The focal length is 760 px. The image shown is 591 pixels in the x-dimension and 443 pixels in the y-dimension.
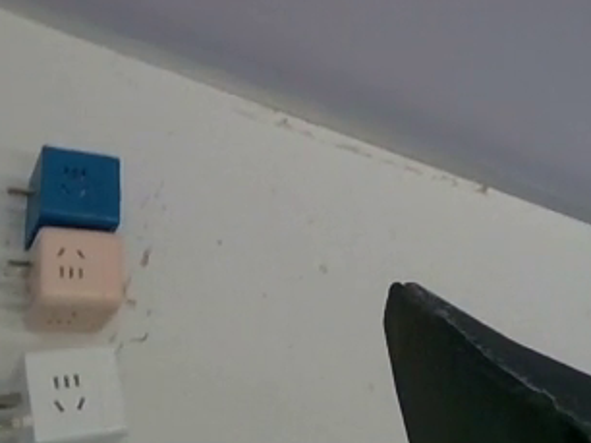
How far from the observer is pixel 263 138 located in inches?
27.98

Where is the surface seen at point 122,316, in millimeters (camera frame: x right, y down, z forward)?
(-130, 71, 558)

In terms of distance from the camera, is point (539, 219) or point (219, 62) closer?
point (219, 62)

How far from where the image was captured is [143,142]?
0.643m

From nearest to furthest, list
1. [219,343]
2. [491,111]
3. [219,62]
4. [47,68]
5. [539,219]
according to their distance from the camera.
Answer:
1. [219,343]
2. [47,68]
3. [219,62]
4. [491,111]
5. [539,219]

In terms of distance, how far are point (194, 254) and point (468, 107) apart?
0.342 metres

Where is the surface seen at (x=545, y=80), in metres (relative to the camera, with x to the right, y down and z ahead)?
(0.239, -0.137, 0.748)

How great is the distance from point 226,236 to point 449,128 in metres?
0.302

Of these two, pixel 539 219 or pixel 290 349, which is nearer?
pixel 290 349

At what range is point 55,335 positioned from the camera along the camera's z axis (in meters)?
0.525

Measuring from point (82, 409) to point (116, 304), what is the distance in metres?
0.077

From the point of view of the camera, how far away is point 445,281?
0.730m

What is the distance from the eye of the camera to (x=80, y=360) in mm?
466

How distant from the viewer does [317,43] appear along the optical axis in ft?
2.355

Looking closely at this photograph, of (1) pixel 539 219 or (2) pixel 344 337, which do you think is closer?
(2) pixel 344 337

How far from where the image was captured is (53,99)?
2.033 ft

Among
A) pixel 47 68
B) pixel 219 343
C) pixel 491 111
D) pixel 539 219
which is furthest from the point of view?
pixel 539 219

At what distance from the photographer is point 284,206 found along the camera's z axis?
0.682m

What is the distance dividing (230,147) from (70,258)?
0.755 feet

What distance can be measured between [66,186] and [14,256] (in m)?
0.070

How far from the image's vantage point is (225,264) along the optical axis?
62.3cm

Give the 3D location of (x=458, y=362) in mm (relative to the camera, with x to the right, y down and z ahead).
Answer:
(23, 20, 110)

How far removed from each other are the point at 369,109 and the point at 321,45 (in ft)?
0.326
